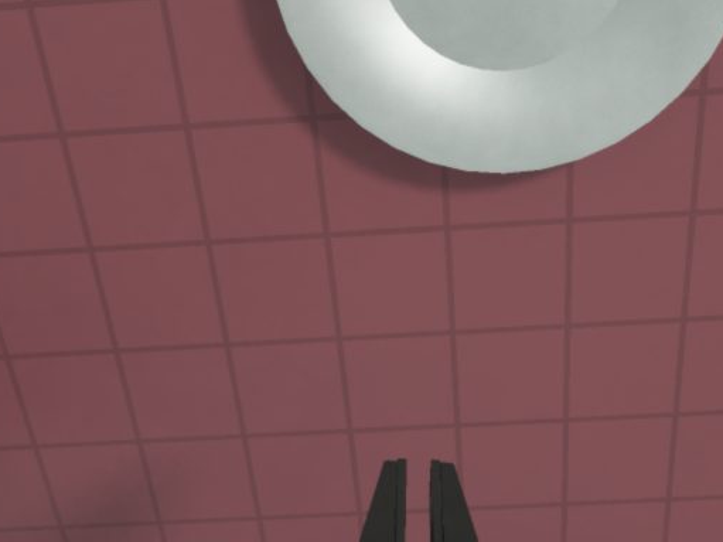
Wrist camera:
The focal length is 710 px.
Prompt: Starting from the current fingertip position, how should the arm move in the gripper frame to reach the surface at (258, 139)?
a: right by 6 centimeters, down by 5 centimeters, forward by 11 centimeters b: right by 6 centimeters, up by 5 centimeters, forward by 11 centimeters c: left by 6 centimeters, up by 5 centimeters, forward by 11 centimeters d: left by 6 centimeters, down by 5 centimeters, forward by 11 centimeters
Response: c: left by 6 centimeters, up by 5 centimeters, forward by 11 centimeters

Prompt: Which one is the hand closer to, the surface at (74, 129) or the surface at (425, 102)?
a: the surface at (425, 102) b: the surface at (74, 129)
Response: a: the surface at (425, 102)

